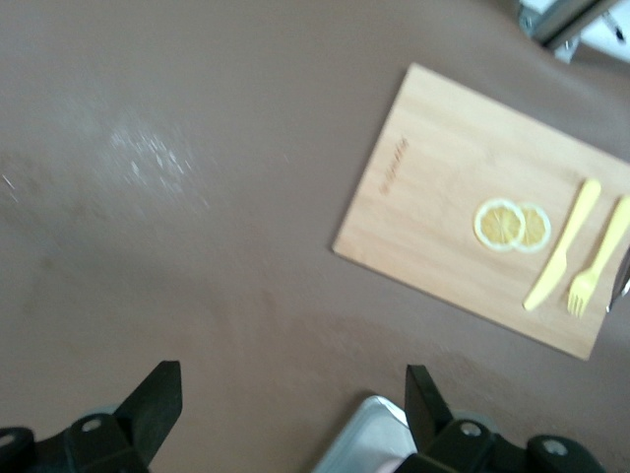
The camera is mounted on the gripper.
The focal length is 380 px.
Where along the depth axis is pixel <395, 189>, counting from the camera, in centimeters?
44.3 centimeters
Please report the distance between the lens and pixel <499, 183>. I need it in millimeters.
452 millimeters
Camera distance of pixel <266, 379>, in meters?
0.442 meters
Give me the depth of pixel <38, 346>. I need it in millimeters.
430 millimeters
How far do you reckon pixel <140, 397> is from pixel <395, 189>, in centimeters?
37.1 centimeters
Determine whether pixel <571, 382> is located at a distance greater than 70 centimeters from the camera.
No
